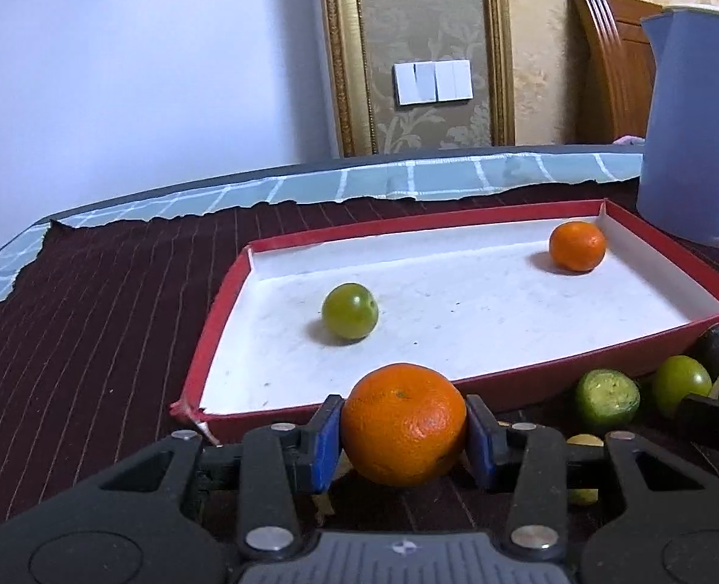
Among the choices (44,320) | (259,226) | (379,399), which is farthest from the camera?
(259,226)

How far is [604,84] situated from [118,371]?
44.51 inches

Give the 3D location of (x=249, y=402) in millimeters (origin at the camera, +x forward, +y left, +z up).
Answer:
(242, 62, -61)

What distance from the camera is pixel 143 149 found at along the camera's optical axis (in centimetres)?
89.3

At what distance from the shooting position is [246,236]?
454 millimetres

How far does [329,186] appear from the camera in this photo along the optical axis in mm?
578

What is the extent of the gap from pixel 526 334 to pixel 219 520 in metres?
0.200

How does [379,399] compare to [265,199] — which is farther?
[265,199]

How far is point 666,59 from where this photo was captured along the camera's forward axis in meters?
0.311

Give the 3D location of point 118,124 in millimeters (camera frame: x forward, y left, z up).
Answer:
(852, 541, 367)

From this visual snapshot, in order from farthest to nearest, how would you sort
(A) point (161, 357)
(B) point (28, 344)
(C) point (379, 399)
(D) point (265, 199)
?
1. (D) point (265, 199)
2. (B) point (28, 344)
3. (A) point (161, 357)
4. (C) point (379, 399)

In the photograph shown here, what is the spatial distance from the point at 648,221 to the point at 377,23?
26.73 inches

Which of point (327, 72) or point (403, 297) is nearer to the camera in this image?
point (403, 297)

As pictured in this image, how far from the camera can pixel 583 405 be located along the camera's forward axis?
0.183m

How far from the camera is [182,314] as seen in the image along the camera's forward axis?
1.131 feet

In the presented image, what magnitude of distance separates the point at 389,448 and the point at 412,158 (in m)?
0.566

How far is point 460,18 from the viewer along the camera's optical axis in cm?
82.9

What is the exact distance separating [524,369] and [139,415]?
0.220m

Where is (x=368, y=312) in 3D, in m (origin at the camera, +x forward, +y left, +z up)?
(0.272, -0.005, -0.012)

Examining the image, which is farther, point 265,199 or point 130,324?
point 265,199

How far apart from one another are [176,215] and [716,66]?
2.115 ft

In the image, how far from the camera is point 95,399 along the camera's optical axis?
262 mm

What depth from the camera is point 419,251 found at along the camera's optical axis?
0.365 metres
